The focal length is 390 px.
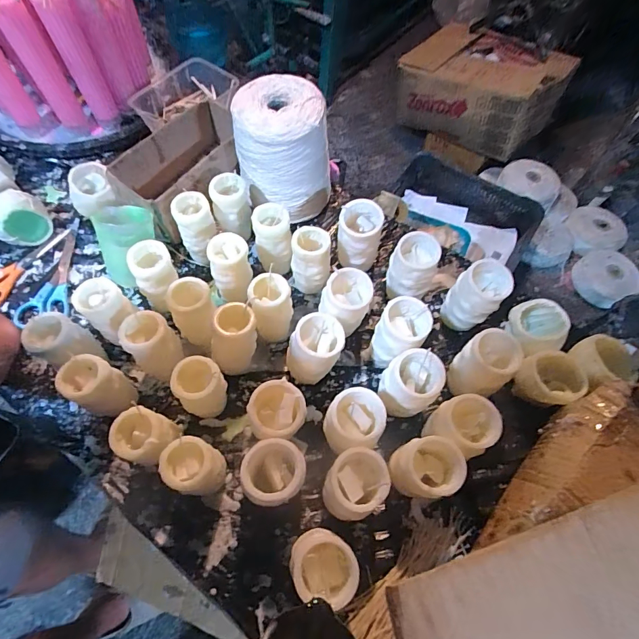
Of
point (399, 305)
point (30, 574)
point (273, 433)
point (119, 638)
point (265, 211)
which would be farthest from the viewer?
point (119, 638)

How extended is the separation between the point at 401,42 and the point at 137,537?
8.083 ft

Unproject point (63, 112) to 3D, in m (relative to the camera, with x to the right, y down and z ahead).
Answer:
(-0.445, -0.361, 0.681)

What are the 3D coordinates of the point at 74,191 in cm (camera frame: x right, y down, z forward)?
(-36.5, -19.1, 58.2)

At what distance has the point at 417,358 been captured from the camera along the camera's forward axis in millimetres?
462

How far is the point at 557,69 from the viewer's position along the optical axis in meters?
1.317

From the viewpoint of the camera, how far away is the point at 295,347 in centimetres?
46.8

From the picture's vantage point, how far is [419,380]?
46.7 cm

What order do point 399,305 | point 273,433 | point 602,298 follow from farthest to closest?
point 602,298 → point 399,305 → point 273,433

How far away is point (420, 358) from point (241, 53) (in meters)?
2.229

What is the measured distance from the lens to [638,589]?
0.163 meters

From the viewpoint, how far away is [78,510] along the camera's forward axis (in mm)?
1090

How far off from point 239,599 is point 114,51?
816 millimetres

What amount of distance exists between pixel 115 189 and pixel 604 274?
1.579m

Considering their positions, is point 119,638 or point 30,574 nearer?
point 30,574

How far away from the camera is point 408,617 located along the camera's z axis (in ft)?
0.539

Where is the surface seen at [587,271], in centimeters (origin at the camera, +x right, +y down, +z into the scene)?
(98.7, -17.5, 143.8)

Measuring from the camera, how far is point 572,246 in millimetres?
1479

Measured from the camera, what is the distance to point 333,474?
397 mm

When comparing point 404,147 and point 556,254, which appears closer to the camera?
point 556,254

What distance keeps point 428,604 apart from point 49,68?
83.7 cm

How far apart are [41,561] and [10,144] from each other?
0.761 meters

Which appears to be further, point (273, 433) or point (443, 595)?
point (273, 433)
